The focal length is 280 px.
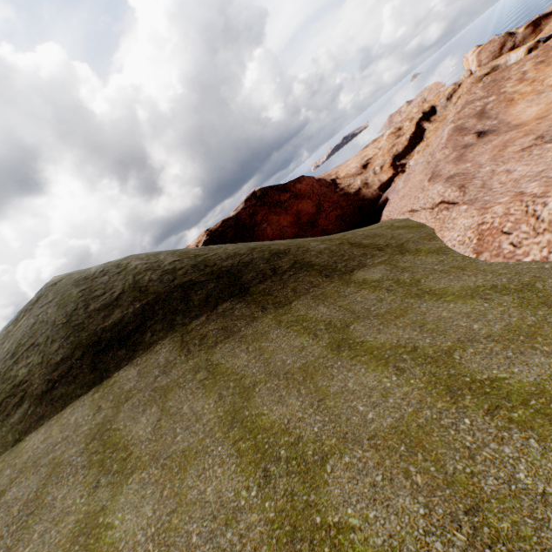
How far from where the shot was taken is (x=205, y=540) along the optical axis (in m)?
3.80

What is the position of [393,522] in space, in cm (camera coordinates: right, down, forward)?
(129, 271, 307)

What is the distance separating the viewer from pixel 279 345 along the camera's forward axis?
8.56 metres

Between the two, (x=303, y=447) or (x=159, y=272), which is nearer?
(x=303, y=447)

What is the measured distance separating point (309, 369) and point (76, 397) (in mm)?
8666

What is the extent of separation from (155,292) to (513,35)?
241 ft

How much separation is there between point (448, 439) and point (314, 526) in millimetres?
2070

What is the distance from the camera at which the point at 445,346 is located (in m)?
5.75

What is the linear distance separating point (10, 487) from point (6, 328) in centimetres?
1075

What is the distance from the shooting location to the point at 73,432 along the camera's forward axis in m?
8.18

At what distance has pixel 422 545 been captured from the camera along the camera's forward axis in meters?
2.78

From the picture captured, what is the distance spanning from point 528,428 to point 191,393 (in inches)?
280

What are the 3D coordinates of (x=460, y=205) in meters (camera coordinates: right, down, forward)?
(8.21, -3.13, 12.46)

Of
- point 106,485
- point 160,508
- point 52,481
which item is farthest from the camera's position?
point 52,481

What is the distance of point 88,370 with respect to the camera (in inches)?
413

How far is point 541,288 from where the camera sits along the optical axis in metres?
6.32

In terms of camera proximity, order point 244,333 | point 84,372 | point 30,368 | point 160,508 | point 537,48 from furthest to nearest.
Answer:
1. point 537,48
2. point 30,368
3. point 84,372
4. point 244,333
5. point 160,508

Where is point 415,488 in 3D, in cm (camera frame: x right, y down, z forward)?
(165, 251, 330)

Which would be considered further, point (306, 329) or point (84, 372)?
point (84, 372)

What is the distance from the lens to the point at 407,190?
24.6 meters

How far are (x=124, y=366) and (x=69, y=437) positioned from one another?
106 inches

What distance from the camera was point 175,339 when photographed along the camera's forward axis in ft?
34.4

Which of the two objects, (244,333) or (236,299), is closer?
(244,333)
